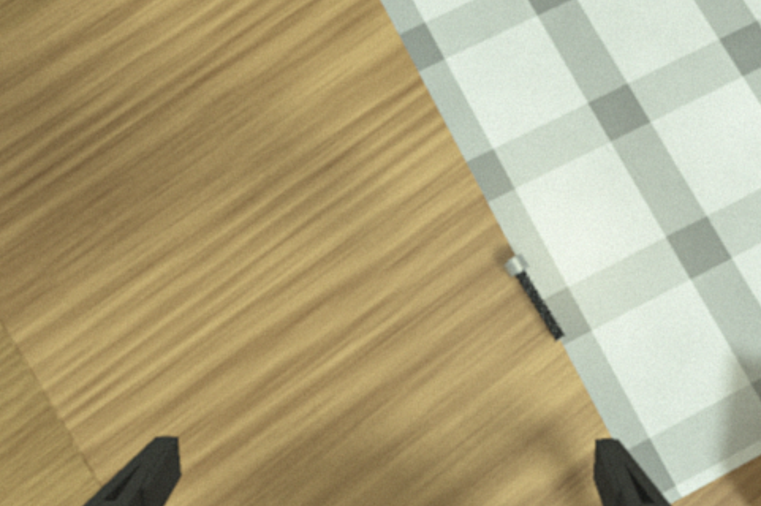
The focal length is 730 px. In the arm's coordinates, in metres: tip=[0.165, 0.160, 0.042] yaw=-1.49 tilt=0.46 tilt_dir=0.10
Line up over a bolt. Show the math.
Bolt: pixel (519, 272)
Going straight down, the gripper lands at: (408, 422)
Offset right in the image ≈ 0.036 m
Offset up in the image ≈ 0.048 m
Image right, in the arm's axes = (cos(yaw), sin(yaw)) = (cos(-1.49), sin(-1.49)) = (0.081, -0.997)
Image up, in the arm's axes = (-sin(yaw), cos(yaw)) = (0.997, 0.081)
Move = offset right × image right + offset up × image up = 0.036 × (0.081, -0.997) + 0.048 × (0.997, 0.081) = (0.051, -0.032) m
New position = tip + move = (0.165, 0.160) + (0.051, -0.032) = (0.216, 0.128) m
Distance to move = √(0.051² + (-0.032)²) = 0.060 m
Already lined up (within 0.02 m)? 0.060 ≥ 0.02, so no
